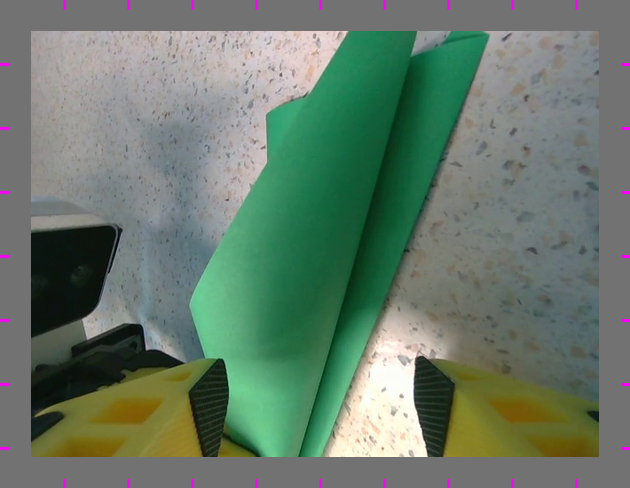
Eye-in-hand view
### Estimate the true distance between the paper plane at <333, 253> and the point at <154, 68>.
Around 18.3 centimetres

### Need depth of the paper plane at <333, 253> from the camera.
Around 10.0 centimetres

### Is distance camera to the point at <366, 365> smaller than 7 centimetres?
No

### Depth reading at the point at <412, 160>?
Around 10.0 centimetres

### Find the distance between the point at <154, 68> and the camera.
Around 20.6 centimetres

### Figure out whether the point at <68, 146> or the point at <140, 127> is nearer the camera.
The point at <140, 127>

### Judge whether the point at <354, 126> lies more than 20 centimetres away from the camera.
No

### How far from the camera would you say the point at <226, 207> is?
Around 16.6 centimetres

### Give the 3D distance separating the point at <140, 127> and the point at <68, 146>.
Around 17.6 centimetres

